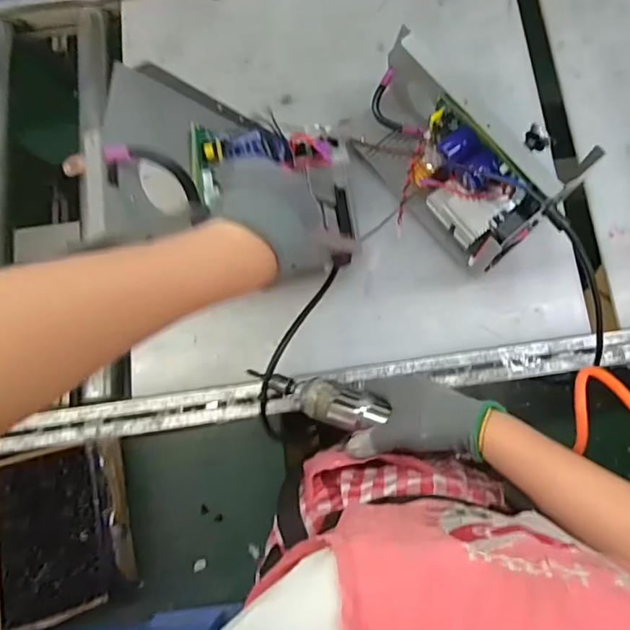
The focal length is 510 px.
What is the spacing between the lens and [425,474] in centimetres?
45.8

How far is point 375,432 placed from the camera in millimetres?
473

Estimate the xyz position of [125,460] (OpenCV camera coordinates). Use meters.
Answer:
(-0.219, 0.171, 0.677)

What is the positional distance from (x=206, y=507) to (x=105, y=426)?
16.1 centimetres

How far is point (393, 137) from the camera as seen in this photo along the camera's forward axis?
659 mm

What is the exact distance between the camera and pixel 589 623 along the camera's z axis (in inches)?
8.32

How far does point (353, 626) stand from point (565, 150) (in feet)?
2.21

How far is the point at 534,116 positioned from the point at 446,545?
0.61 metres

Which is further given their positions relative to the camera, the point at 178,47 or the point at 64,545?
the point at 178,47

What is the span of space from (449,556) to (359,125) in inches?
23.14

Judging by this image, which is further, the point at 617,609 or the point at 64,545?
the point at 64,545

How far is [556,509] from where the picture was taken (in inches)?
15.47

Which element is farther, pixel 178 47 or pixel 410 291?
pixel 178 47

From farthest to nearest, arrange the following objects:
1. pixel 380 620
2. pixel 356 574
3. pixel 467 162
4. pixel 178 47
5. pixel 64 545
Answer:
pixel 178 47 → pixel 64 545 → pixel 467 162 → pixel 356 574 → pixel 380 620

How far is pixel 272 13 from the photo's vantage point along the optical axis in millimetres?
760

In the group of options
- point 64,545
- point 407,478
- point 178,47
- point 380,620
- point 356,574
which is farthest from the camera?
point 178,47

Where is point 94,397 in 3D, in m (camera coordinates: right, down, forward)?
(-0.272, 0.101, 0.716)

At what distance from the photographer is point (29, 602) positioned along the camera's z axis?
620 mm

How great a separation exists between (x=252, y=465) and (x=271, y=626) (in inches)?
18.02

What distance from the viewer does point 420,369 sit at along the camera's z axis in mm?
644

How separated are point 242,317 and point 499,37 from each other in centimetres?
53.9

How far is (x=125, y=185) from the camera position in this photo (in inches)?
17.07

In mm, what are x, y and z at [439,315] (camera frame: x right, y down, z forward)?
(167, -1, 654)
